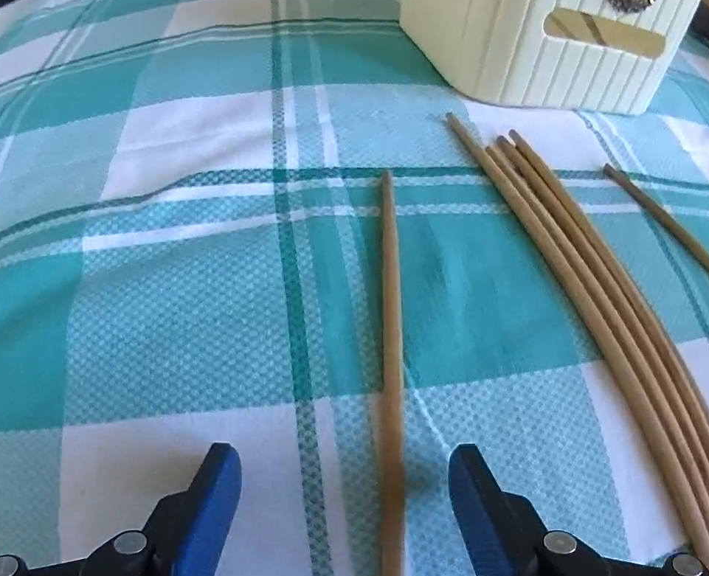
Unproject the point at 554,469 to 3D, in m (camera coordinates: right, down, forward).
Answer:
(0.063, 0.055, 0.125)

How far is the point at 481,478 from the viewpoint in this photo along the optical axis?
95 mm

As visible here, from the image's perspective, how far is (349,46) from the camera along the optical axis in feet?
0.84

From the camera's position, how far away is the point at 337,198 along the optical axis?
7.03 inches

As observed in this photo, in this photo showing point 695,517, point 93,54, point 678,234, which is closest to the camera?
point 695,517

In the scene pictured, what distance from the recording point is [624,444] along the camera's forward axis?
13.0 centimetres

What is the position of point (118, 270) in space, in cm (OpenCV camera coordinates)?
(-8.7, -0.8, 15.2)

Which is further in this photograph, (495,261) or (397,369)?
(495,261)

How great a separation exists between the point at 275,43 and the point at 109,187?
0.15 m

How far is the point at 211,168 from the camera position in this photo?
0.603 ft

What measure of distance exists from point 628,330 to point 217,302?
0.15 m

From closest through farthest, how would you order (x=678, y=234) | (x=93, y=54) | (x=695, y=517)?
(x=695, y=517) → (x=678, y=234) → (x=93, y=54)

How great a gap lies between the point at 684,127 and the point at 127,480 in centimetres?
39.5

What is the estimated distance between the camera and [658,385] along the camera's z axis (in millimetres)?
140

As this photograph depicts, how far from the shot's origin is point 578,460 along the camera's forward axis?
0.13m

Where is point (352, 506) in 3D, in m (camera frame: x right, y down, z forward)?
(0.000, 0.060, 0.115)

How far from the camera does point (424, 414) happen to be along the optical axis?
0.13 metres

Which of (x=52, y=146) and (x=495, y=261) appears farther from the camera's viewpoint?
(x=52, y=146)

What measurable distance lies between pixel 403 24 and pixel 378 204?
0.17 meters

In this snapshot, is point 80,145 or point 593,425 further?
point 80,145

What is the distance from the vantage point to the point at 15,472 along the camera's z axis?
10.8cm

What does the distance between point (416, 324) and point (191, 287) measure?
78 mm

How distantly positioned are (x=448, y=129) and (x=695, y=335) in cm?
15.0
